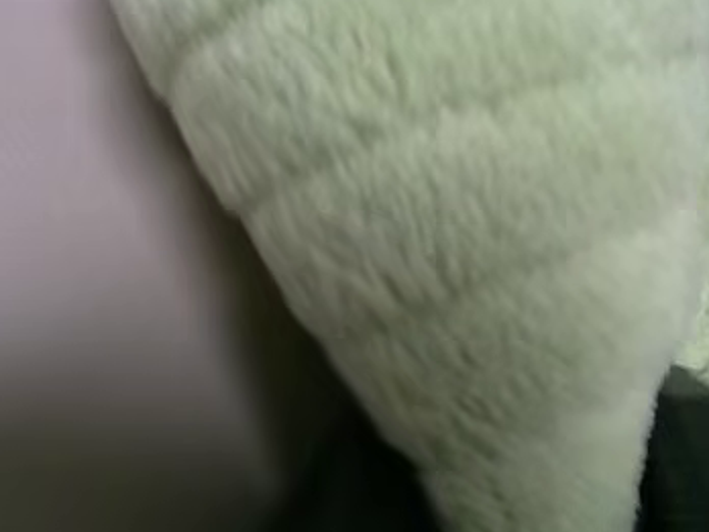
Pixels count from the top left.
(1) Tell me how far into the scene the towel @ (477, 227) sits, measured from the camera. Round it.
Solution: 6cm
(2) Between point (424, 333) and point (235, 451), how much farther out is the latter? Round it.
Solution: 3cm
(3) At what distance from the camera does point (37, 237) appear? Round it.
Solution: 9cm
